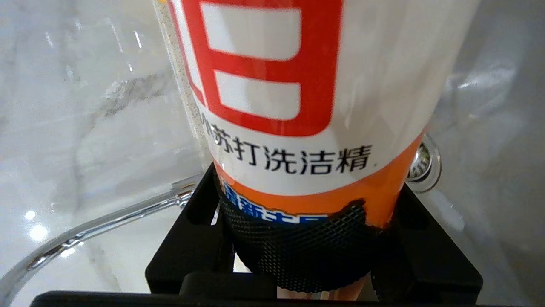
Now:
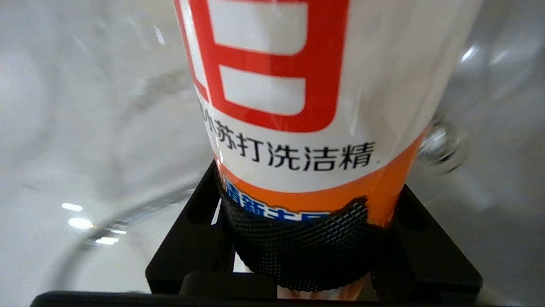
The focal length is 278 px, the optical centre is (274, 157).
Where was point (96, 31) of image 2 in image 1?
[66, 28]
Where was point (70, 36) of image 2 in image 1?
[35, 31]
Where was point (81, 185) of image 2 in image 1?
[37, 192]
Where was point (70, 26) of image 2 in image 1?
[36, 20]
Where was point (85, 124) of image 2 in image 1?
[46, 126]
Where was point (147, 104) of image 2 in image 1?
[118, 108]
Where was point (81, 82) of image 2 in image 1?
[45, 80]
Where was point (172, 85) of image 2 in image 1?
[147, 90]
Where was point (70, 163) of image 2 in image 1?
[25, 167]
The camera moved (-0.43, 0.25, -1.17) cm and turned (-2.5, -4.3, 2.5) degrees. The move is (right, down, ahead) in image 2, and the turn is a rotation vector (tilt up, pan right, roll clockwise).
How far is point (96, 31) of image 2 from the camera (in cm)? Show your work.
Same point in image 1: (66, 28)
Lens distortion: small
Without the rotation = (66, 28) rotated by (2.5, 4.3, -2.5) degrees = (88, 29)
Shift in x = 88 - 96 = -8 px, too small to triangulate
Depth by eye ~ 39.2 cm
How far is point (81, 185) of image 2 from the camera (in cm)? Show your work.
Same point in image 1: (37, 192)
Lens distortion: small
Without the rotation = (37, 192) rotated by (2.5, 4.3, -2.5) degrees = (73, 187)
Shift in x = 73 - 81 = -8 px, too small to triangulate
Depth by eye ~ 44.0 cm
